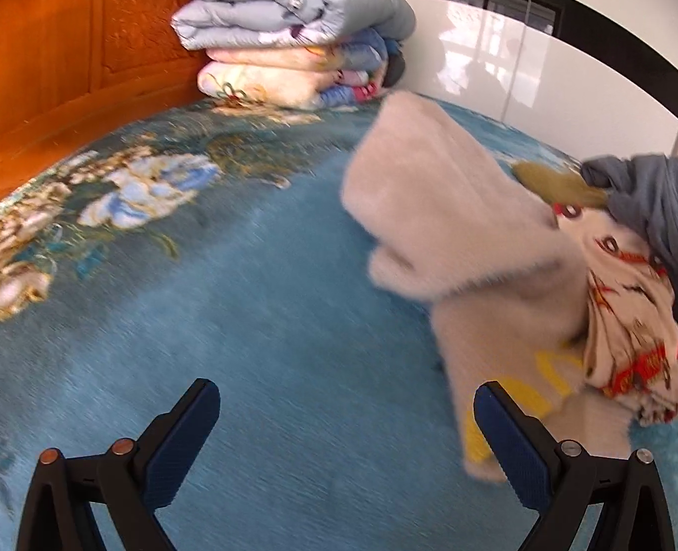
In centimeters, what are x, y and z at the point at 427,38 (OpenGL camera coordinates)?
(40.8, 112.5, -108.5)

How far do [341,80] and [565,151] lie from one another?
1.211m

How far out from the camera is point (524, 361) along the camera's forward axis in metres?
0.148

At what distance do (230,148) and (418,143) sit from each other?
0.955 feet

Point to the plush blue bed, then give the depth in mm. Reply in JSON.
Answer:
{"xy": [238, 339], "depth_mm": 174}

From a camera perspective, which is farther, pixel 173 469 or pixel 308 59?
pixel 308 59

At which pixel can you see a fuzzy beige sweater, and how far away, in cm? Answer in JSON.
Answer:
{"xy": [448, 218], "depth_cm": 19.2}

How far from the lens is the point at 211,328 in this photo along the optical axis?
0.177 metres

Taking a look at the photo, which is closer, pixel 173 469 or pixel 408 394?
pixel 173 469

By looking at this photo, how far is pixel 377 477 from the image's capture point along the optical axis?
0.399 feet

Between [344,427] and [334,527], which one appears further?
[344,427]

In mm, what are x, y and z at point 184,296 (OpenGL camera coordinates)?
(-107, -13, -193)

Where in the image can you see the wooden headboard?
[39, 69]

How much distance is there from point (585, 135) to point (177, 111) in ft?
5.489

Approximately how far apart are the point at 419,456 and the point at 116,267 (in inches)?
10.17

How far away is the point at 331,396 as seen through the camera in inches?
6.05

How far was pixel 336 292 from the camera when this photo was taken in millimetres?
213

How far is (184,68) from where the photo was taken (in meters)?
0.605

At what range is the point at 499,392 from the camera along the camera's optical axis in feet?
0.292

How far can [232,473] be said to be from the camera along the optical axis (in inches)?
4.51
